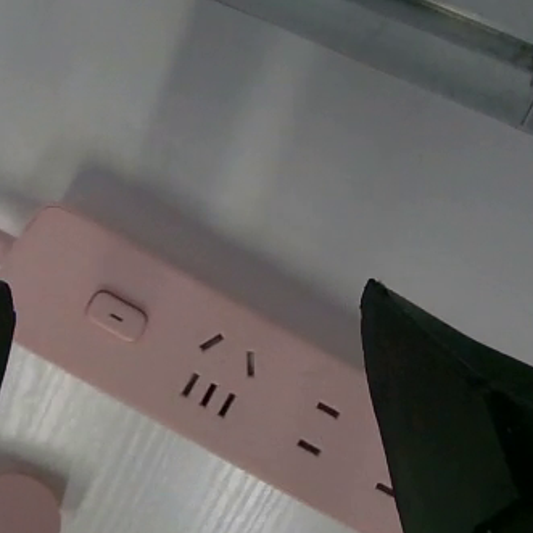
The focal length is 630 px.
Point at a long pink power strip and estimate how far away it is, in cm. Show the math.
Pixel: (108, 313)
Endpoints: (186, 436), (253, 315)
Span in the image = sqrt((253 - 186)**2 + (436 - 315)**2) = 138 px
Actual span ~ 4.6 cm
Depth = focal length * actual span / span in the image = 630 * 4.6 / 138 = 21.0 cm
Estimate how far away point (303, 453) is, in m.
0.213
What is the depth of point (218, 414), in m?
0.211
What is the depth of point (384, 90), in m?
0.202
